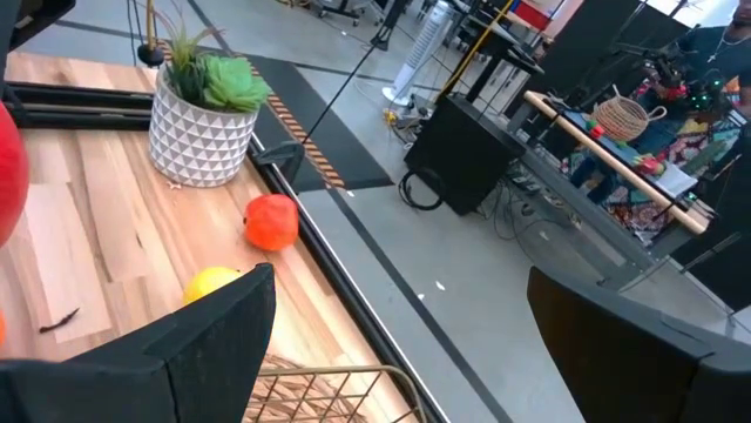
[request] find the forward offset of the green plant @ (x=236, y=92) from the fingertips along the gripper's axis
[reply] roughly 40.8 centimetres
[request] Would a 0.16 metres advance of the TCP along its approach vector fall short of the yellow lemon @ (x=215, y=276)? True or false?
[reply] true
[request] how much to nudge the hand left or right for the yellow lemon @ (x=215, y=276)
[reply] 16.8 centimetres left
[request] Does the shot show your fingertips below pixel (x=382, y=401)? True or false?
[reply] false
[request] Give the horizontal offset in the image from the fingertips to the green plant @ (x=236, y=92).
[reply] 18.4 centimetres left
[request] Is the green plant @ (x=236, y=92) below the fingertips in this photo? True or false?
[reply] false
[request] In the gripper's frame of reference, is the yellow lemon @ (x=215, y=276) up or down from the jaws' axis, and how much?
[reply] 13.7 centimetres down
